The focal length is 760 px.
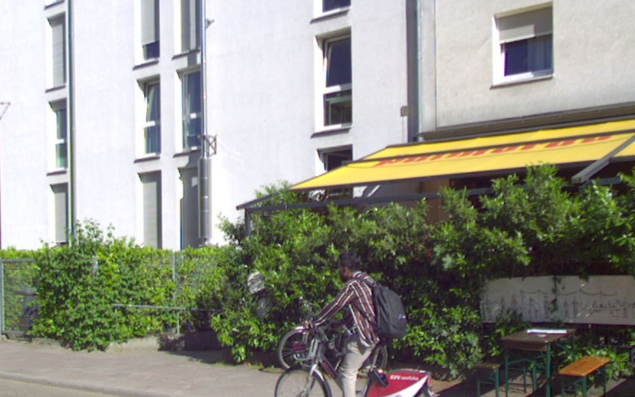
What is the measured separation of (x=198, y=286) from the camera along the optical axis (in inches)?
660

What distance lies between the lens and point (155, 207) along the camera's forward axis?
21657mm

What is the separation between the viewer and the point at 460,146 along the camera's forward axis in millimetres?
14280

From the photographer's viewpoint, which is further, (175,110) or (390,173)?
(175,110)

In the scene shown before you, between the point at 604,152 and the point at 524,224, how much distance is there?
1.40 metres

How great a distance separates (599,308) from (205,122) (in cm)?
1525

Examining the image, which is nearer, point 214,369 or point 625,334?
point 625,334

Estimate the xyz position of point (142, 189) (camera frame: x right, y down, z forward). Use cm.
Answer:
(-516, -28, 2201)

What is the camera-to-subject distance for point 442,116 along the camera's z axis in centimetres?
1677

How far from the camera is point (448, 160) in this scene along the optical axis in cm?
1294

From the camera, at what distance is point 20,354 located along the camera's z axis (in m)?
13.2

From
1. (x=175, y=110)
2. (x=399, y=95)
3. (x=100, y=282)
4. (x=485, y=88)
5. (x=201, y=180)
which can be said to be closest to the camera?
(x=100, y=282)

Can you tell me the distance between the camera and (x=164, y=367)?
11345 millimetres

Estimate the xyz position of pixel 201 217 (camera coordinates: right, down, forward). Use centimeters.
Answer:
(-307, 49, 1979)

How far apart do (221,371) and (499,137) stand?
277 inches

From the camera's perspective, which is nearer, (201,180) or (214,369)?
(214,369)

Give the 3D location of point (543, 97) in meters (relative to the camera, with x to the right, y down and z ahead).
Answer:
(4.34, -1.87, 15.65)

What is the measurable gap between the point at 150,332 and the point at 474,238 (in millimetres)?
8244

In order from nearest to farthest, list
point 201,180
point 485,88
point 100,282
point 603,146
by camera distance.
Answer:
point 603,146 < point 100,282 < point 485,88 < point 201,180

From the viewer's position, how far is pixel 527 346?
9.45 metres

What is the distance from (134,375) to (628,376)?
6.46 metres

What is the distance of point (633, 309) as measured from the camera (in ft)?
29.5

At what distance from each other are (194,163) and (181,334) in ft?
20.8
